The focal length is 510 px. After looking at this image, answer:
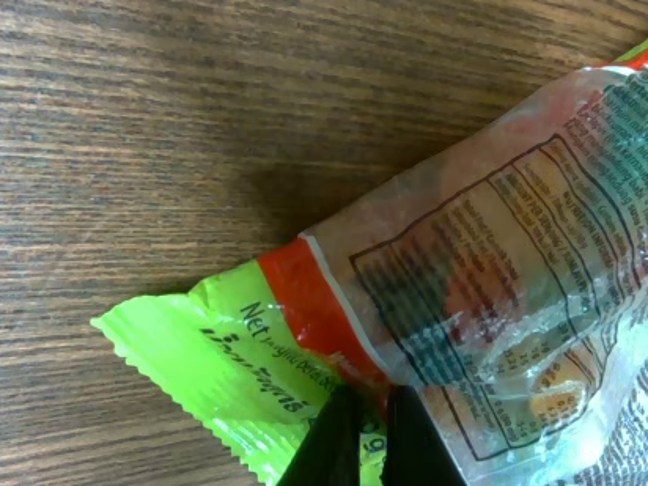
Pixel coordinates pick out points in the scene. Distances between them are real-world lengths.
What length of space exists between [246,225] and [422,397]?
42 mm

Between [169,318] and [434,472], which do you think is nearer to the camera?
[434,472]

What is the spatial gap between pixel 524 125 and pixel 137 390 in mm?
81

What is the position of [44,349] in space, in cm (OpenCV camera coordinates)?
(-4.3, 1.6, 8.4)

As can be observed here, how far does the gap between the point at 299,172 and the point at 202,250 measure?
0.021 metres

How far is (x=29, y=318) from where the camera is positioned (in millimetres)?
81

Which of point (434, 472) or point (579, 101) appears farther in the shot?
point (579, 101)

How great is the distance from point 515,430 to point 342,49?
74 mm

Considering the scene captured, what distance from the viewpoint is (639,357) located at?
102 mm

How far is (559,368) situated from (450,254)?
3.1cm

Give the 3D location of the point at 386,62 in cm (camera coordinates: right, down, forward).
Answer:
(1.1, -3.2, 8.8)

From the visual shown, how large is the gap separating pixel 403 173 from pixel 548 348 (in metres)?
0.040

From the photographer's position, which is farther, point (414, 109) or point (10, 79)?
point (414, 109)

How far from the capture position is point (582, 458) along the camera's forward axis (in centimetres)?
9.8

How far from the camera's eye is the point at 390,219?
0.082 m

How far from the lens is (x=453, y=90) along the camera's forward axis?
0.312 ft

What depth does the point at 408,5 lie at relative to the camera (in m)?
0.087

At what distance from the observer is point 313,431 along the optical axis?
2.94 inches

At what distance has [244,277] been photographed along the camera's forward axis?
8.2 centimetres

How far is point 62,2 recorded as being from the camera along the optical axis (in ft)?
0.229

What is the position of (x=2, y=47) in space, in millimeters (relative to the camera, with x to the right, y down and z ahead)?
(-41, -25, 69)
